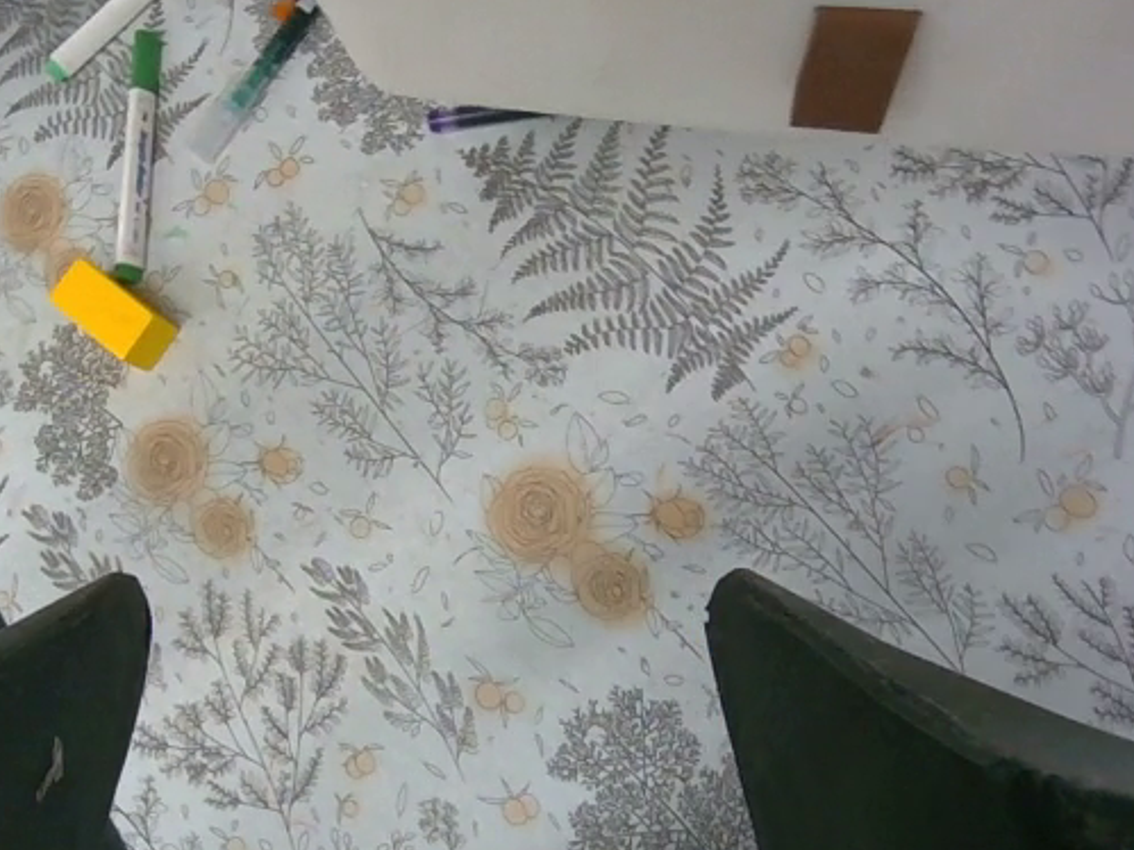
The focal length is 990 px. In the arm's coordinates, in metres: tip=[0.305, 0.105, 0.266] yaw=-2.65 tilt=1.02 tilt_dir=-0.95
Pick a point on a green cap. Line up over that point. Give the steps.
Green cap: at (144, 64)
Where the gripper would land: (573, 600)
Offset right in the picture: about -0.195 m
Offset up in the picture: about 0.254 m
Picture right, in the arm's axes = (cos(yaw), sin(yaw)) = (cos(-2.65), sin(-2.65)) = (-0.882, -0.472)
Picture up, in the arm's axes = (-sin(yaw), cos(yaw)) = (0.472, -0.882)
Move = offset right * picture right + offset up * picture up = -0.195 * (-0.882, -0.472) + 0.254 * (0.472, -0.882) = (0.292, -0.132) m
New position = tip + move = (0.305, 0.105) + (0.292, -0.132) = (0.597, -0.027) m
Distance to move = sqrt(0.292^2 + (-0.132)^2) = 0.320 m
Already lined up (within 0.02 m)? 0.320 >= 0.02, so no
